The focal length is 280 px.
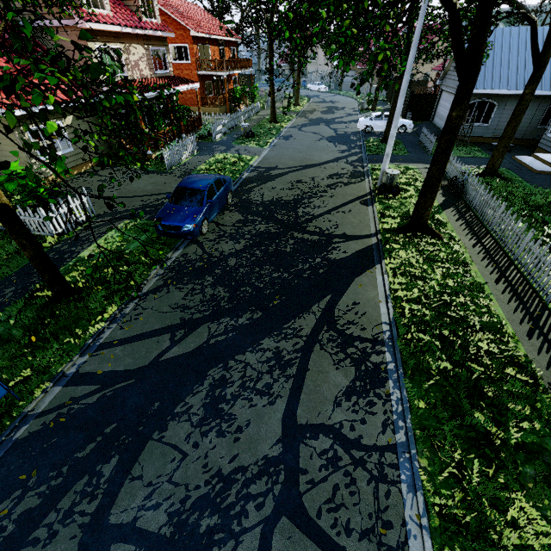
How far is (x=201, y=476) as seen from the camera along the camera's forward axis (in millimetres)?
4453

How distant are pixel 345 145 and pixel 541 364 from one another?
19.2 m

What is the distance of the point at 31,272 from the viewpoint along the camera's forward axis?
845 cm

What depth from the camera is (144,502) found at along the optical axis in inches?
165

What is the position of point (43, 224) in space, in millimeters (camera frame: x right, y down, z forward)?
(-8738, -1929, 10375)

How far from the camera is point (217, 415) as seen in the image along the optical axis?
521cm

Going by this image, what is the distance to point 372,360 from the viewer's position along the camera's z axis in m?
6.18

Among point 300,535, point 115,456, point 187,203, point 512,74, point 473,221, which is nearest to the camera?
point 300,535

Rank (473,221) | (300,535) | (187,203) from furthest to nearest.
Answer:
(473,221)
(187,203)
(300,535)

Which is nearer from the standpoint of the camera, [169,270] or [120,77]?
[120,77]

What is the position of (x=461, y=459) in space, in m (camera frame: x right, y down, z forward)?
(3.14, 3.11, 4.66)

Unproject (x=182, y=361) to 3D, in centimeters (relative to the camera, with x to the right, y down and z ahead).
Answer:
(-206, 191, 613)

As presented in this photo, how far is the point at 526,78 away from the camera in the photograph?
18.1m

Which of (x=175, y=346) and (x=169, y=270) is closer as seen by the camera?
(x=175, y=346)

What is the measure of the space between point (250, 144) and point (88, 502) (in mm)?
21405

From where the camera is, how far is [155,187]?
45.4 feet

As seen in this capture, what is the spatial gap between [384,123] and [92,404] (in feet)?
88.4

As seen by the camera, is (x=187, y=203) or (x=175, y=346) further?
(x=187, y=203)

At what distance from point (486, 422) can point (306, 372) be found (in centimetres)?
342

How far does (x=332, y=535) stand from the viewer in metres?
3.91

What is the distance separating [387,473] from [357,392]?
4.58ft

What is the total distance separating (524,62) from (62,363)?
29.4 metres

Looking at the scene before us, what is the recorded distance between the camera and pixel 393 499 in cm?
424
